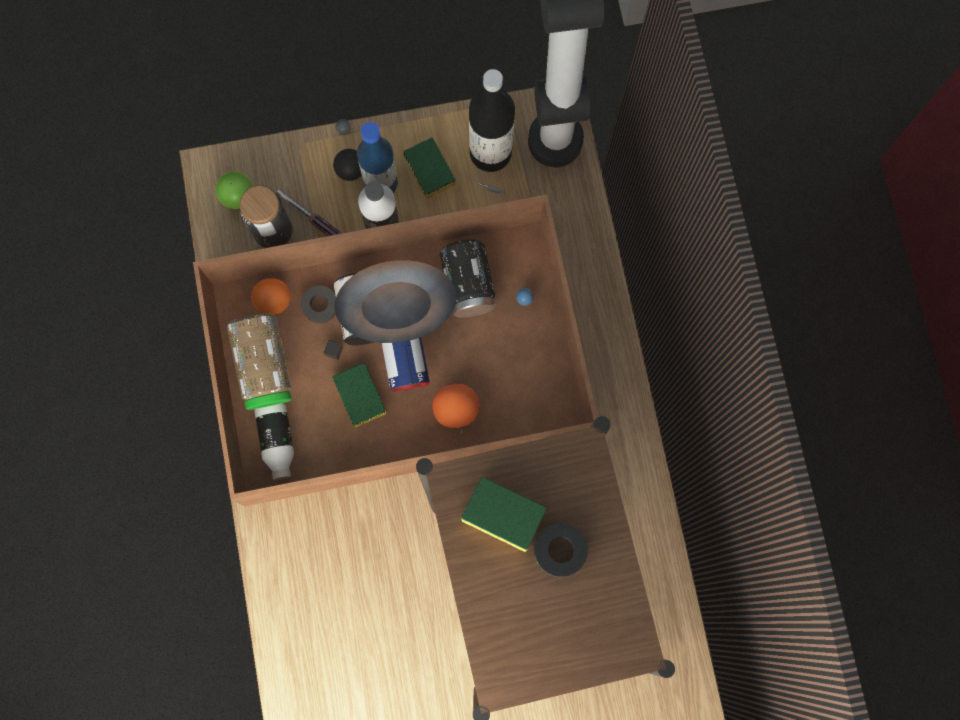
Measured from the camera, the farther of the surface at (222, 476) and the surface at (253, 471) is the surface at (222, 476).
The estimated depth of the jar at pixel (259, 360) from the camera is 1.95 meters.
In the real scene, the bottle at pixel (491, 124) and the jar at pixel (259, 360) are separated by 0.54 meters, point to point.
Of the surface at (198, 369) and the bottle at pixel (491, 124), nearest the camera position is the bottle at pixel (491, 124).
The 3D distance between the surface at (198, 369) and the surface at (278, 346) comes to 0.98 meters.
